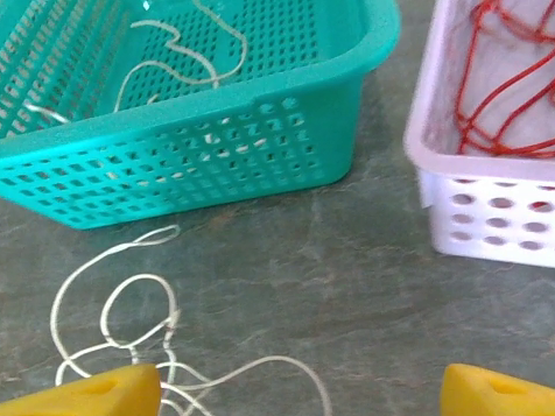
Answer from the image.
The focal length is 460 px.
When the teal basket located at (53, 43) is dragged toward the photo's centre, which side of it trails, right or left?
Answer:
Left
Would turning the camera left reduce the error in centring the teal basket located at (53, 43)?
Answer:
Yes
